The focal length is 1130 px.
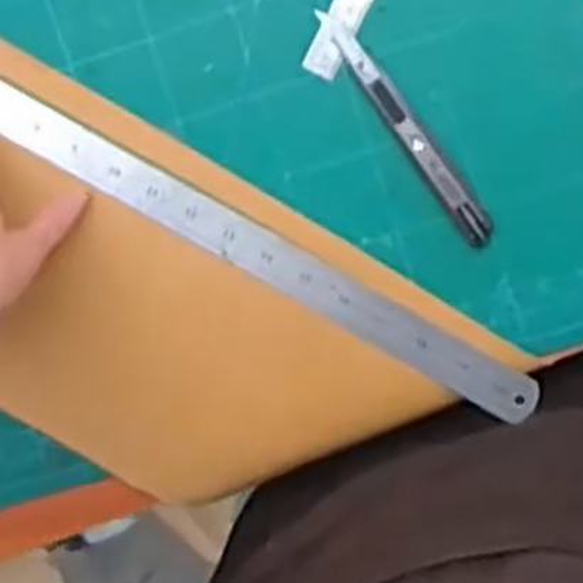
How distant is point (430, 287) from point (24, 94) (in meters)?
0.260

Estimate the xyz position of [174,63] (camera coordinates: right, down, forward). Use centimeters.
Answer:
(-6.7, -12.9, 63.5)

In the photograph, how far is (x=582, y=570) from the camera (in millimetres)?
465

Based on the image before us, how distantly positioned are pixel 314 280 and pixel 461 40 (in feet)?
0.521

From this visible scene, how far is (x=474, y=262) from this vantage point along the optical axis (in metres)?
0.648

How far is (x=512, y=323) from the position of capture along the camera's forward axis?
65.3 cm

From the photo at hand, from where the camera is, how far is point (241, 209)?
65.0cm

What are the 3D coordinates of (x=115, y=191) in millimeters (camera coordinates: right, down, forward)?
(-102, -58, 654)

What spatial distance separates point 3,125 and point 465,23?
0.271 metres

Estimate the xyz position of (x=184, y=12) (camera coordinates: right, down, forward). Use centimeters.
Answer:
(-6.1, -15.8, 62.8)

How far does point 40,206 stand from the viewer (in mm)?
640

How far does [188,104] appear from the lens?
2.100 ft

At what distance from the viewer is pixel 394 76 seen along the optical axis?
0.627m

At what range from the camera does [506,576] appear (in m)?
0.476

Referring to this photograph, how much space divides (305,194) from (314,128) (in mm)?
38

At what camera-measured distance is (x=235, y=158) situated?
646mm

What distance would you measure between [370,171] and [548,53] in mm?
117

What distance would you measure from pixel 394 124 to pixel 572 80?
0.100 m
